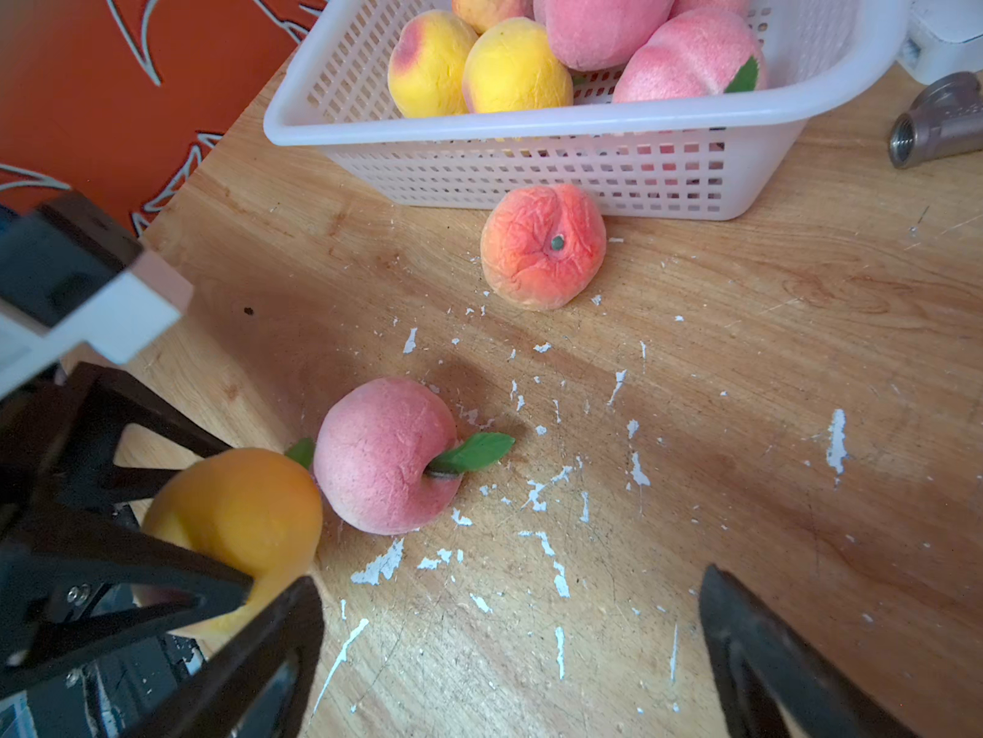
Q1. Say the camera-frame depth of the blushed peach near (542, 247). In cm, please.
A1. 21.9 centimeters

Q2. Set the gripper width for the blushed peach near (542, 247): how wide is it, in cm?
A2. 6.9 centimeters

